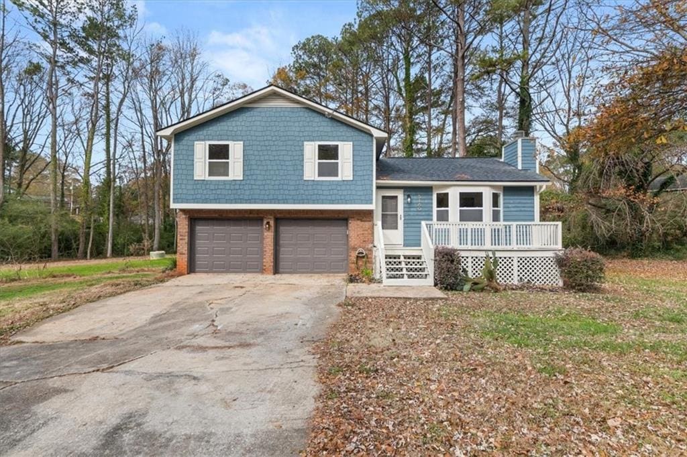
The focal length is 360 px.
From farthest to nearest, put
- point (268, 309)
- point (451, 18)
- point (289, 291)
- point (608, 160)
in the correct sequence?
point (451, 18)
point (608, 160)
point (289, 291)
point (268, 309)

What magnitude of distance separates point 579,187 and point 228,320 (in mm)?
17385

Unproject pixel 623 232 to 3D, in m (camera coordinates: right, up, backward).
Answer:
(12.69, -0.17, -16.11)

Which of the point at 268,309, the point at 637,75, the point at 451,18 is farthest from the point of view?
the point at 451,18

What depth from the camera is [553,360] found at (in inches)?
169

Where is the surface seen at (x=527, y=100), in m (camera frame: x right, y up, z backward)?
(10.20, 7.11, -19.69)

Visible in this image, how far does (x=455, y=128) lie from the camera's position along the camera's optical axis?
23.3m

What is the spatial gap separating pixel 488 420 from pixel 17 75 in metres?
31.0

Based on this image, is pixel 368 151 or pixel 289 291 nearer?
pixel 289 291

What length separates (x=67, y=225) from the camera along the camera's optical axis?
19719mm

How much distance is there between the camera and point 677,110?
463cm

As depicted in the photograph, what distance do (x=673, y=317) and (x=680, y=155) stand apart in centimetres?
1226

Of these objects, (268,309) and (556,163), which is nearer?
(268,309)

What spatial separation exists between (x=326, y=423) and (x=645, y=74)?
217 inches

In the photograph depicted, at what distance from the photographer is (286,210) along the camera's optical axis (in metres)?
11.9

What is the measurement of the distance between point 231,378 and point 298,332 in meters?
1.85

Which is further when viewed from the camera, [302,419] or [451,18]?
[451,18]

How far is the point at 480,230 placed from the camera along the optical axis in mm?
10398

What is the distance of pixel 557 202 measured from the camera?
1764 centimetres

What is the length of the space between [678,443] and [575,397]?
78 centimetres

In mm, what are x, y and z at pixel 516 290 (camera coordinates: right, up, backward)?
(4546, -1627, -9320)

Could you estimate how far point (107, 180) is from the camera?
2188 centimetres

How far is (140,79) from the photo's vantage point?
24.0 meters
